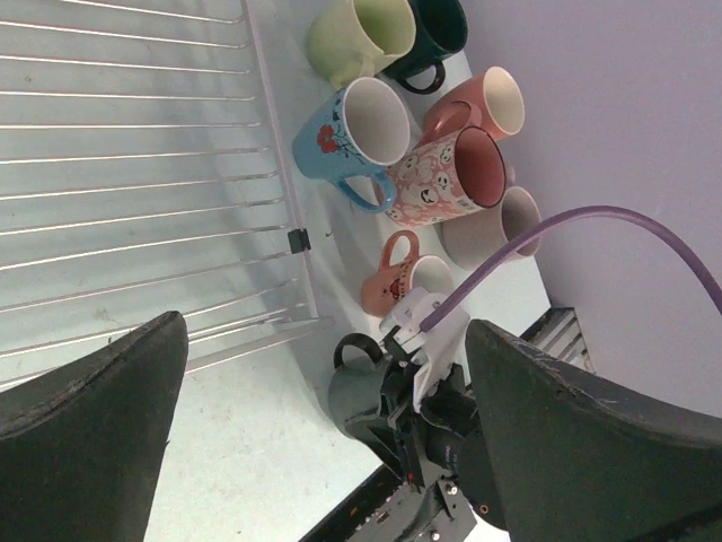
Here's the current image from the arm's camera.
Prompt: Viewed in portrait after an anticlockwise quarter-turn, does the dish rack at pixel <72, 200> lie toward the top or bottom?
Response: bottom

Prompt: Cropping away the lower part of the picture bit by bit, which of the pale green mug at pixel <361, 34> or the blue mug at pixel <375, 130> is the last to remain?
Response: the pale green mug

